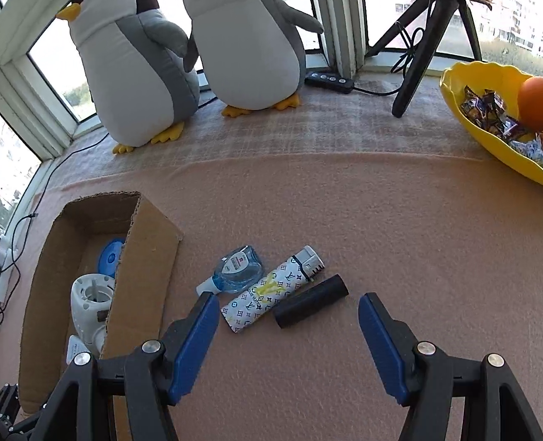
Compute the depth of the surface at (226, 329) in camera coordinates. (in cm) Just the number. 17.6
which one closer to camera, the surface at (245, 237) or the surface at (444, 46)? surface at (245, 237)
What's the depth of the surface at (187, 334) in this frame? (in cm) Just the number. 8.0
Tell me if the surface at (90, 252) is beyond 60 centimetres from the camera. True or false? False.
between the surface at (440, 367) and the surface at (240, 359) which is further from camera surface at (240, 359)
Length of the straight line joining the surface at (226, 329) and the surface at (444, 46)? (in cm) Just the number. 46.7
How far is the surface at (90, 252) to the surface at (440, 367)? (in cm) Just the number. 33.8
